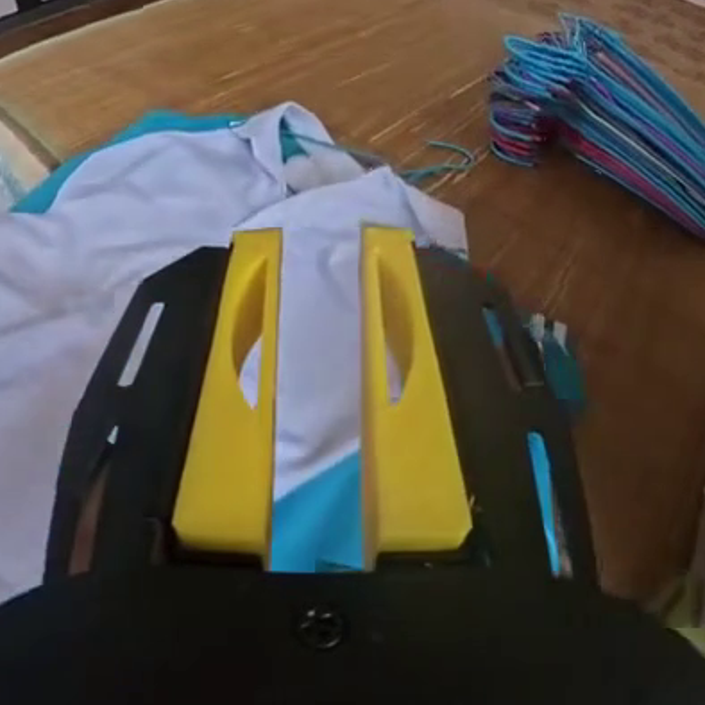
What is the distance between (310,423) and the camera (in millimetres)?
361

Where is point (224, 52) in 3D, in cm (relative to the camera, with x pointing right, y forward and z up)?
(-22.3, 74.2, 51.3)

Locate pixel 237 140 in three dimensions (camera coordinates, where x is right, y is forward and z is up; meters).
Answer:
(-0.121, 0.478, 0.218)

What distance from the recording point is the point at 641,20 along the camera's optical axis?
1083 millimetres

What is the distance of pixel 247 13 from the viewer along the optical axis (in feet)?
2.84

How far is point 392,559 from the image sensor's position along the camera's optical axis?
67 millimetres

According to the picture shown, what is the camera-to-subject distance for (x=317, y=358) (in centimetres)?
39.0

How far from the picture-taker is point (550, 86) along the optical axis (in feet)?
1.55

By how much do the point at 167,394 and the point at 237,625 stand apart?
0.04 meters

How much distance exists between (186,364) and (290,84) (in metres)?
0.72

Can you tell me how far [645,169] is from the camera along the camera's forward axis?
0.51m

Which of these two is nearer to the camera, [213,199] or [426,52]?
[213,199]

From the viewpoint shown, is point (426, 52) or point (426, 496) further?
point (426, 52)

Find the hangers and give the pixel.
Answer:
(620, 127)

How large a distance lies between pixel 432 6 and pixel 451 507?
1.21 metres

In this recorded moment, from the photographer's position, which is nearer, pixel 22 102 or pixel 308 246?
pixel 308 246

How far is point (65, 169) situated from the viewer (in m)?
0.47

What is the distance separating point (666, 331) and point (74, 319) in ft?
1.82
